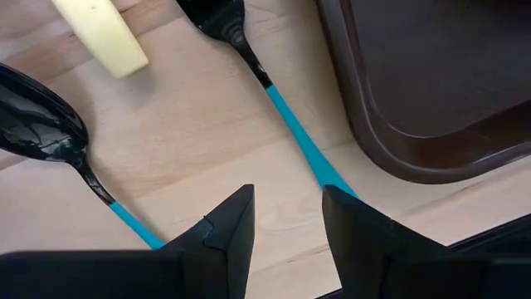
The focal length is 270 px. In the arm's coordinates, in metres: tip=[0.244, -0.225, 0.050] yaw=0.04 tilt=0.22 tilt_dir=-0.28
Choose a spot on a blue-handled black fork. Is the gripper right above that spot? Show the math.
Blue-handled black fork: pixel (216, 16)
Where the gripper would land: (266, 147)
Offset right in the picture ~ -0.022 m
Offset up in the picture ~ 0.069 m
Picture right, in the arm's axes = (cos(yaw), sin(yaw)) = (cos(0.04), sin(0.04)) = (0.999, 0.040)
Picture up, in the arm's axes = (-sin(yaw), cos(yaw)) = (-0.040, 0.999)
Move = offset right * picture right + offset up * picture up = -0.022 * (0.999, 0.040) + 0.069 * (-0.040, 0.999) = (-0.025, 0.068) m
Goal = tip + move = (0.244, -0.225) + (-0.025, 0.068) = (0.219, -0.157) m
Distance to move = sqrt((-0.025)**2 + 0.068**2) = 0.072 m
Lined up (within 0.02 m)? 0.072 >= 0.02, so no
